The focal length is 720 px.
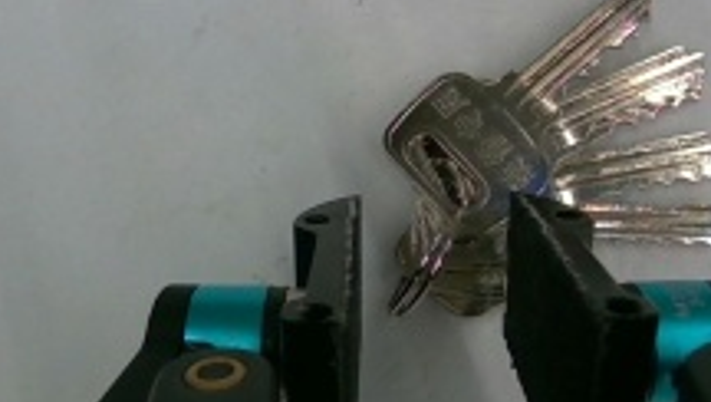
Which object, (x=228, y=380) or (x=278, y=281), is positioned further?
(x=278, y=281)

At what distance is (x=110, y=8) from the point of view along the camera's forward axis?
0.13 metres

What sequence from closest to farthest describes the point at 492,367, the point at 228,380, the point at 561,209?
the point at 228,380 → the point at 561,209 → the point at 492,367

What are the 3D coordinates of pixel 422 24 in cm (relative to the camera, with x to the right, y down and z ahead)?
(1.2, -3.0, 12.5)

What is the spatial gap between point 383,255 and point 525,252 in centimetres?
3.5

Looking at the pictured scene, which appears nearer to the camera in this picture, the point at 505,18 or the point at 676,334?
the point at 676,334

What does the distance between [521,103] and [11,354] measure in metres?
0.10

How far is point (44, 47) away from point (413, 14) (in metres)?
0.07

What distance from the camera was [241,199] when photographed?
0.12 m

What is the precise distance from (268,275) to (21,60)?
60mm

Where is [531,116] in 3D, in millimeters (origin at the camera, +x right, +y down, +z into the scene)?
(29, -14, 118)

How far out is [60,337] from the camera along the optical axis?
0.12 m

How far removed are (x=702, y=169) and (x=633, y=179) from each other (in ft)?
0.04

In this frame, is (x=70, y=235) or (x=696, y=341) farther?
(x=70, y=235)

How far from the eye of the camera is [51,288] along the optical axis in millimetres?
125

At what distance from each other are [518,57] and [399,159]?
0.090ft

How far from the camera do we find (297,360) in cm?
7.1

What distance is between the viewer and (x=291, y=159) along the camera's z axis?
12.4cm

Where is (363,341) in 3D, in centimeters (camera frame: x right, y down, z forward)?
(0.1, 2.3, 11.9)

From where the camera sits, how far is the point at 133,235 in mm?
125

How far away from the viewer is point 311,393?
0.07 m

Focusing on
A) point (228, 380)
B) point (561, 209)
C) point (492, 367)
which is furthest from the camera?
point (492, 367)

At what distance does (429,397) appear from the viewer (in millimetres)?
117
